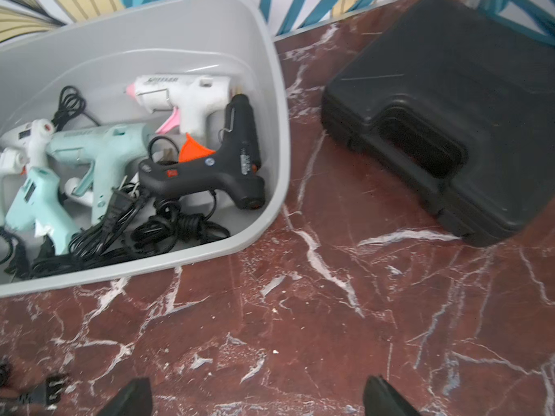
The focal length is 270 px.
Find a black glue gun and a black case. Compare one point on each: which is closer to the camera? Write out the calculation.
Black glue gun: at (222, 170), depth ≈ 31.2 cm
Black case: at (482, 114), depth ≈ 26.6 cm
Depths: 26.6 < 31.2
Closer: black case
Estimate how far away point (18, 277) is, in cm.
34.8
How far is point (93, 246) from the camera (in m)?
0.287
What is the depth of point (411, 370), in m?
0.270
